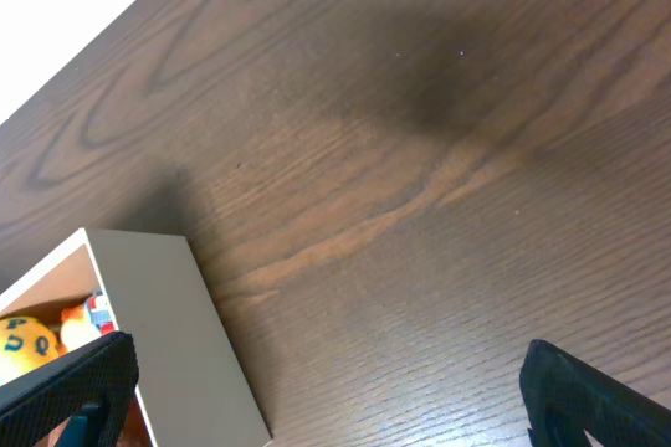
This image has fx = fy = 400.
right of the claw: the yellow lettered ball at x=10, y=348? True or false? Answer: false
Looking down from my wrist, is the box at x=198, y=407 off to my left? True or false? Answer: true
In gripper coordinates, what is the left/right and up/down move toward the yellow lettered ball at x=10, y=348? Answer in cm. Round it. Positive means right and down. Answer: [-23, 14]
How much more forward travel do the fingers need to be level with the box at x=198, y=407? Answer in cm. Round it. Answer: 12
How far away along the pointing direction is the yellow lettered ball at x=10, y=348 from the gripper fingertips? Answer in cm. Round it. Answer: 16
